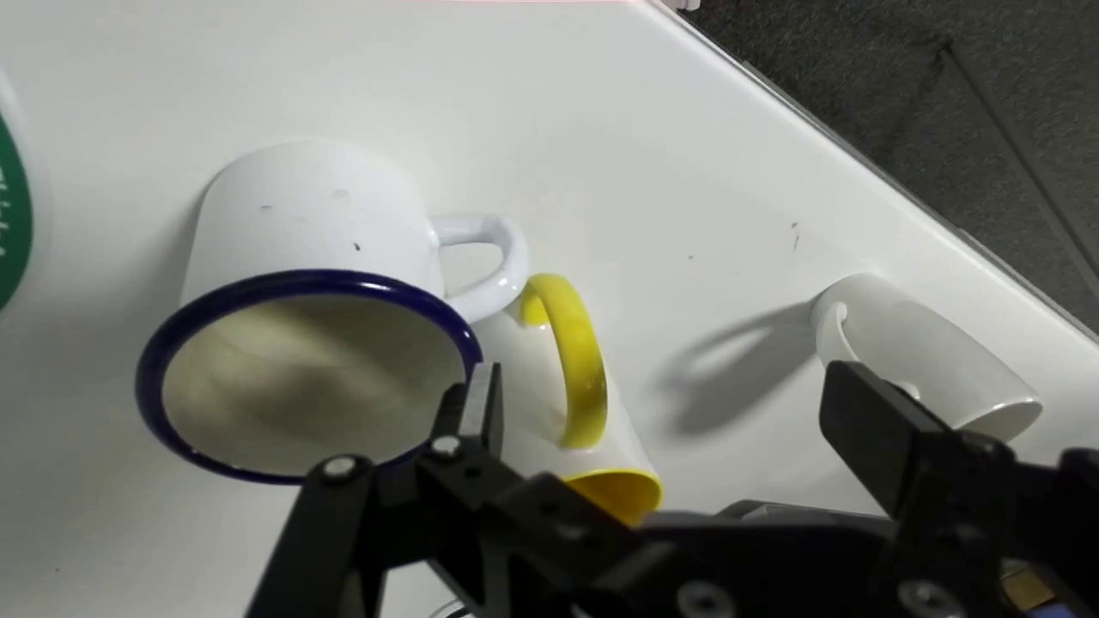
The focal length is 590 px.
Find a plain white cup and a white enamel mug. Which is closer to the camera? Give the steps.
Plain white cup: pixel (932, 348), depth: about 28.8 cm
White enamel mug: pixel (317, 218), depth: about 16.4 cm
Depths: 16.4 < 28.8
Closer to the camera: white enamel mug
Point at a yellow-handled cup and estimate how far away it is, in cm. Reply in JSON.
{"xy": [533, 403], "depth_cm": 23.1}
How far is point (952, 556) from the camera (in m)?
0.079
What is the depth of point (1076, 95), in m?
1.576
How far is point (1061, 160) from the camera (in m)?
1.748
